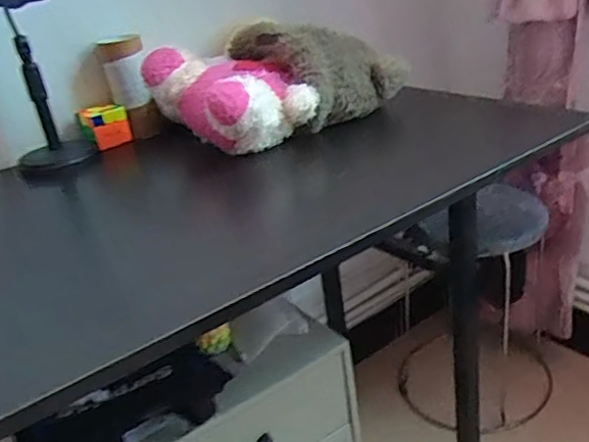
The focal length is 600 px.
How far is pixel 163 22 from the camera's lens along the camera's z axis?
38.97 inches

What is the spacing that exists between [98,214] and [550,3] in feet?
2.80

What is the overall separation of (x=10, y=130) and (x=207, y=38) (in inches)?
15.81

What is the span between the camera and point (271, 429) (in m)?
0.89

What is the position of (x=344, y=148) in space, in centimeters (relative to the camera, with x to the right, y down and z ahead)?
(7.7, -11.1, 91.8)

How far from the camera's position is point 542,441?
1.24 meters

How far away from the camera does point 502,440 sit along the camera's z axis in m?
1.25

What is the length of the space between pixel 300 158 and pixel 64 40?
416 mm

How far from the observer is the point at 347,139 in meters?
0.92

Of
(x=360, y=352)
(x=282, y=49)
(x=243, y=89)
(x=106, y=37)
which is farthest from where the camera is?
(x=360, y=352)

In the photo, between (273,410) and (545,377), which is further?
(545,377)

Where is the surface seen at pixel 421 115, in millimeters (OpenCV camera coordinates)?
(206, -171, 967)

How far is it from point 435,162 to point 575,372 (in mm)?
695

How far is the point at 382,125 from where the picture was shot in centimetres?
94.3

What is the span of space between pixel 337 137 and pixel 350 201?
0.392 feet

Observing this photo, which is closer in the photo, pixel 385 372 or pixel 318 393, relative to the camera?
pixel 318 393

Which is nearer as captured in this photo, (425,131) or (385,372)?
(425,131)

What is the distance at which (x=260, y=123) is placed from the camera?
0.78 m

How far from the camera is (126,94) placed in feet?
3.16

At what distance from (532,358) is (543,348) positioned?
0.134 feet

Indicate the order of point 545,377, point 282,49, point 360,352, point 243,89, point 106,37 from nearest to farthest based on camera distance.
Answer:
point 243,89
point 282,49
point 106,37
point 545,377
point 360,352

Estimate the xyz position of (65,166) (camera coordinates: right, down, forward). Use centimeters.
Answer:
(-32.8, -7.8, 89.0)

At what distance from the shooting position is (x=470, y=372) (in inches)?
41.86
